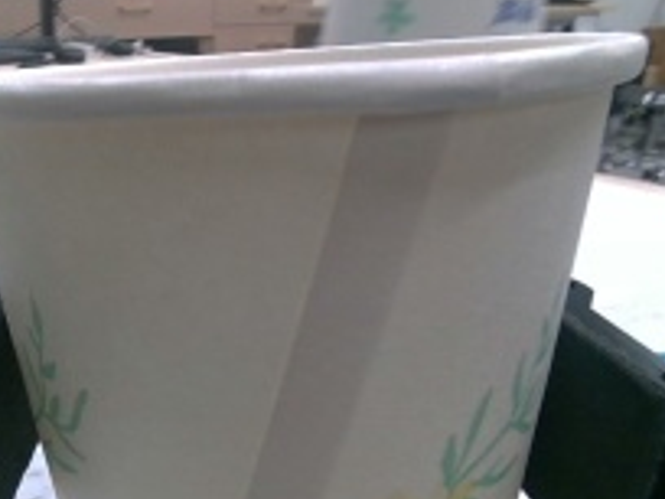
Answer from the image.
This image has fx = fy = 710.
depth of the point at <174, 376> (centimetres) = 6.1
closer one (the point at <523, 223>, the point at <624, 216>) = point at <523, 223>
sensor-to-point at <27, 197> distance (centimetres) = 5.9
